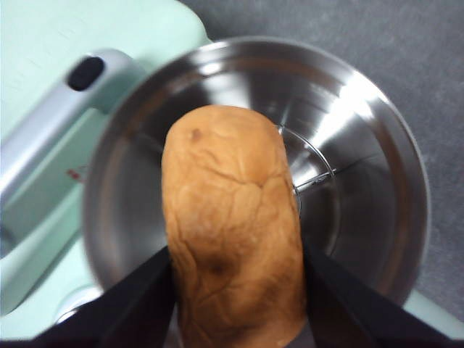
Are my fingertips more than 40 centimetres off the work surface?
no
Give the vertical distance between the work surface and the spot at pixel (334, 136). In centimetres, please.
11.5 centimetres
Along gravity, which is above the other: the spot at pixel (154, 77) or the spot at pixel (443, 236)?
the spot at pixel (154, 77)
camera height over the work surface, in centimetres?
28.9 centimetres
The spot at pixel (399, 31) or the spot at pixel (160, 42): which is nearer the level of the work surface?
the spot at pixel (399, 31)
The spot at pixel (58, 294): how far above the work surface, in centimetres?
6.0 centimetres
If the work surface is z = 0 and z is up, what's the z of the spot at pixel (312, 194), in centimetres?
8.6 centimetres
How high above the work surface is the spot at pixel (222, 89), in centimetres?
12.8 centimetres
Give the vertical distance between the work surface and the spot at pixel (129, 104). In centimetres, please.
14.2 centimetres
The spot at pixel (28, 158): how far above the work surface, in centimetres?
12.8 centimetres
